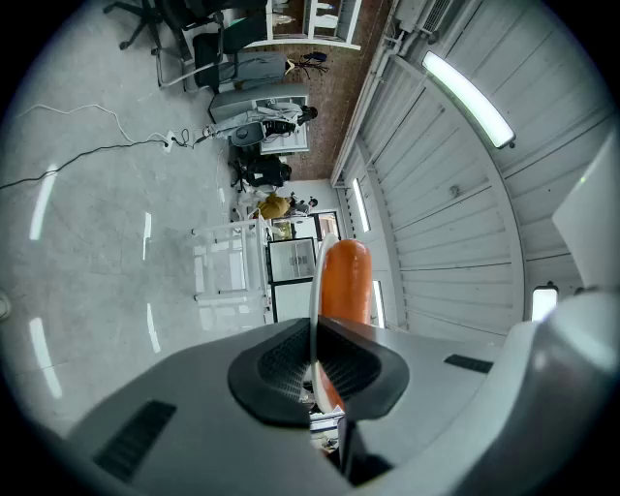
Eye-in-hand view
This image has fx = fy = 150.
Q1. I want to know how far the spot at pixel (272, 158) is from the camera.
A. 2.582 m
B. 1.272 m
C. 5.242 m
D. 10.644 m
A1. A

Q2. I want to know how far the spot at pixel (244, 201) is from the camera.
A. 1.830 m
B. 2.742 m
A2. B

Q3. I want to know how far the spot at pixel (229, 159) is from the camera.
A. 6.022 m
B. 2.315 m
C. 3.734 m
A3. B

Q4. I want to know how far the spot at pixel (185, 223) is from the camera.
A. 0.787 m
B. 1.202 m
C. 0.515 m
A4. B

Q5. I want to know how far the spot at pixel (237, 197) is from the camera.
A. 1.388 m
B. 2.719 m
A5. B

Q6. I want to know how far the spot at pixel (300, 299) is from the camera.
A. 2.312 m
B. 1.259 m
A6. B

